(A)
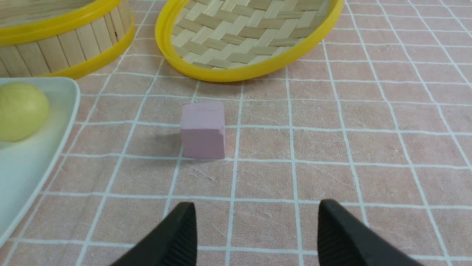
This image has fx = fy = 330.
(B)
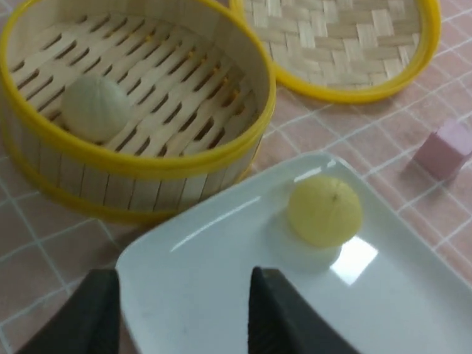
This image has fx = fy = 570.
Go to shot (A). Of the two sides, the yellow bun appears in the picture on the left.
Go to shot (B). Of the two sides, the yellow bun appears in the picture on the right.
